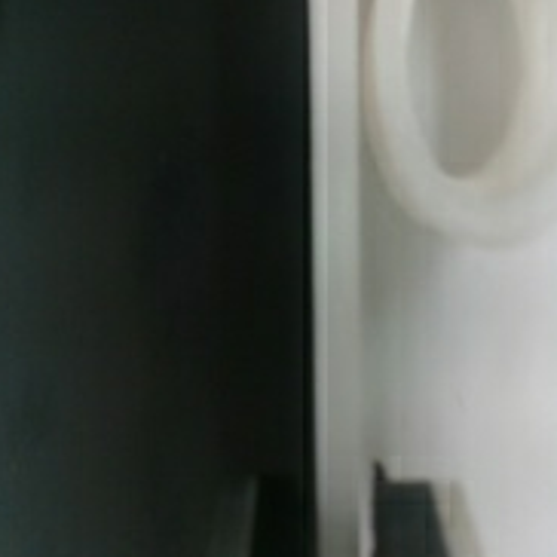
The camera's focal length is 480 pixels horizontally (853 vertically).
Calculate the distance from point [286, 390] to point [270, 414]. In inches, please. 0.2 in.
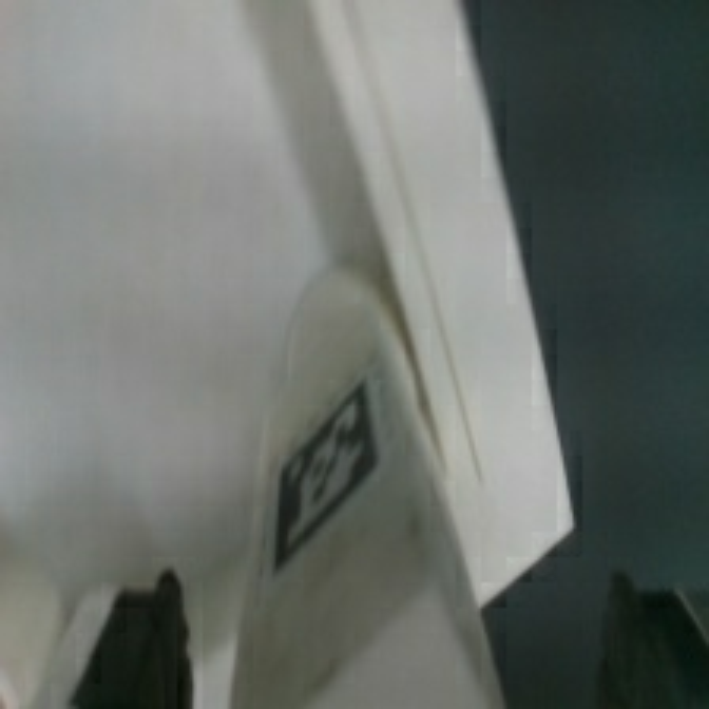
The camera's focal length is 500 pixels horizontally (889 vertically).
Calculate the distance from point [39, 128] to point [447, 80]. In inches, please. 4.1 in.
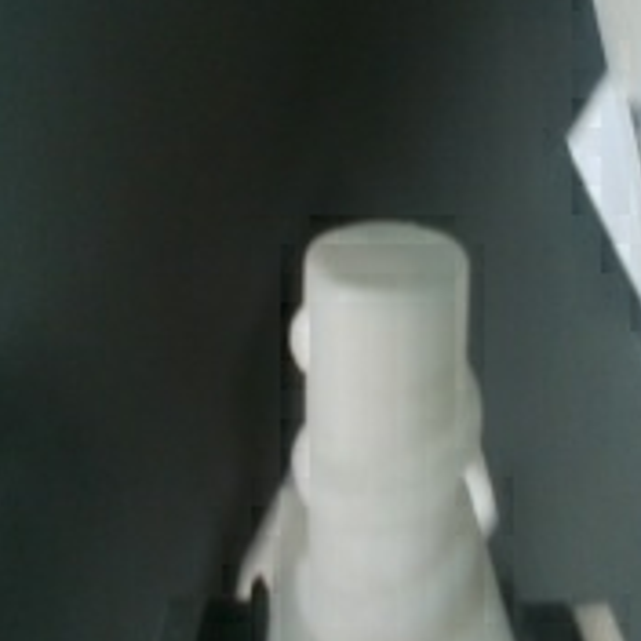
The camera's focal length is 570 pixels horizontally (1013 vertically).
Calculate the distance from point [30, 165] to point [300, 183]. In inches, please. 2.7 in.
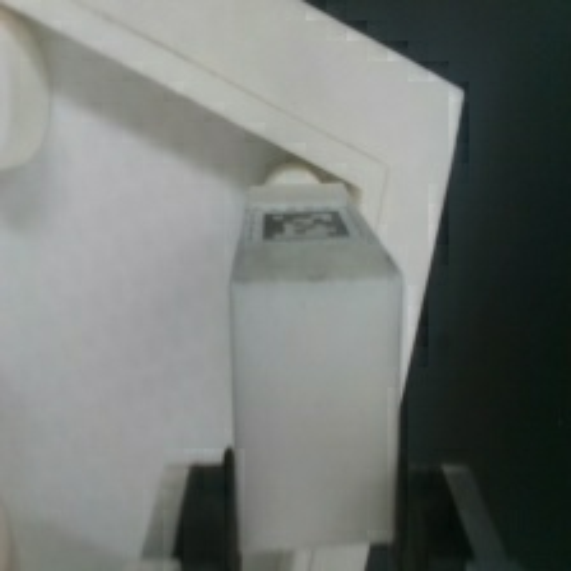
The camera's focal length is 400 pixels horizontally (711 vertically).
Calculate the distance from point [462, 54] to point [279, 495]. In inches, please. 5.3 in.
